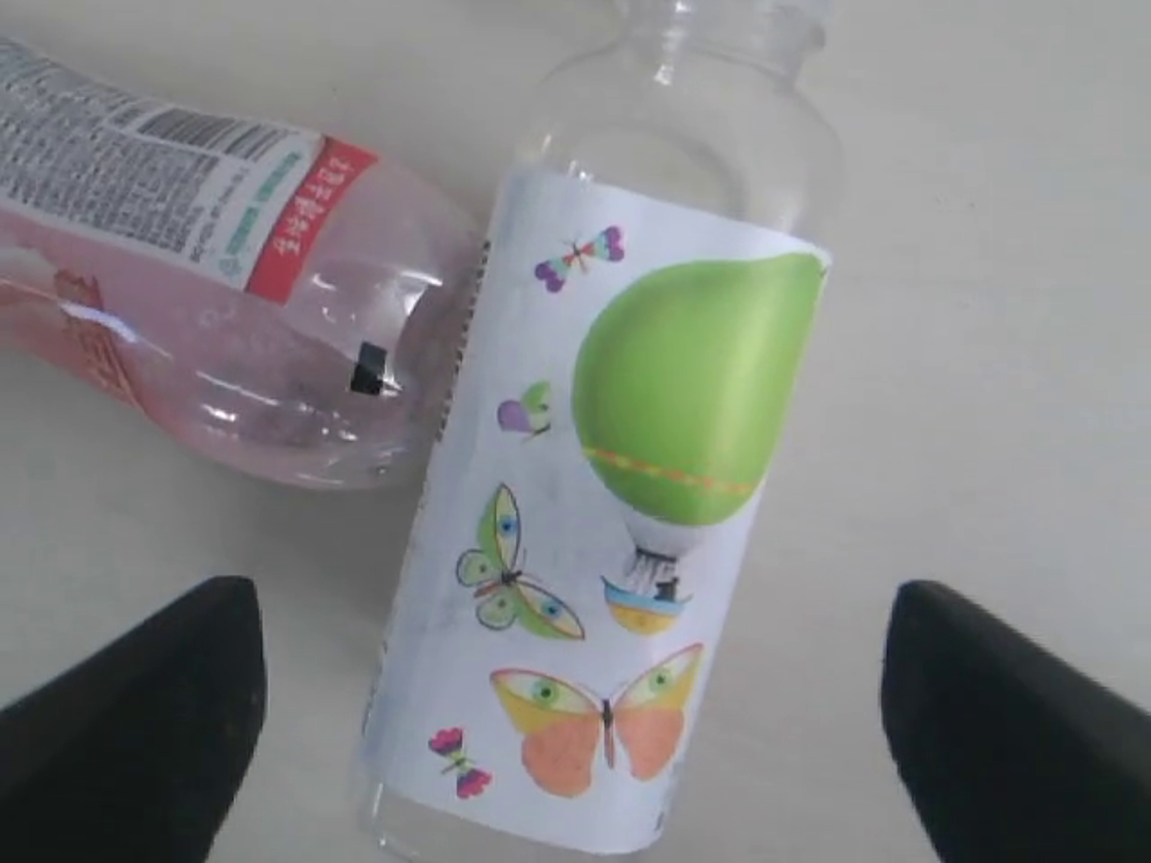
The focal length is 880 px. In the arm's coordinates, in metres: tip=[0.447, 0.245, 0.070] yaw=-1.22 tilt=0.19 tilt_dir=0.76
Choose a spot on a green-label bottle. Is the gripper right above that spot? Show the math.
Green-label bottle: at (621, 522)
Where the gripper would land: (593, 563)
Gap right in the picture ≈ 0.004 m
Gap up in the picture ≈ 0.008 m
Picture right, in the arm's axes = (cos(yaw), sin(yaw)) = (cos(-1.22), sin(-1.22)) = (0.344, -0.939)
Picture up, in the arm's axes = (-sin(yaw), cos(yaw)) = (0.939, 0.344)
Move = gap right × picture right + gap up × picture up = 0.004 × (0.344, -0.939) + 0.008 × (0.939, 0.344) = (0.009, -0.001) m
Target = tip + move = (0.447, 0.245) + (0.009, -0.001) = (0.456, 0.244) m
Length of the move = √(0.009² + (-0.001)²) = 0.009 m
Lined up (within 0.02 m)? 0.009 < 0.02, so yes
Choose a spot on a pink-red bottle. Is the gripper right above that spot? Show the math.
Pink-red bottle: at (216, 308)
Where the gripper would land: (593, 563)
Gap right in the picture ≈ -0.067 m
Gap up in the picture ≈ 0.041 m
Picture right, in the arm's axes = (cos(yaw), sin(yaw)) = (cos(-1.22), sin(-1.22)) = (0.344, -0.939)
Picture up, in the arm's axes = (-sin(yaw), cos(yaw)) = (0.939, 0.344)
Move = gap right × picture right + gap up × picture up = -0.067 × (0.344, -0.939) + 0.041 × (0.939, 0.344) = (0.015, 0.077) m
Target = tip + move = (0.447, 0.245) + (0.015, 0.077) = (0.462, 0.322) m
Length of the move = √(0.015² + 0.077²) = 0.078 m
Lined up (within 0.02 m)? 0.078 ≥ 0.02, so no
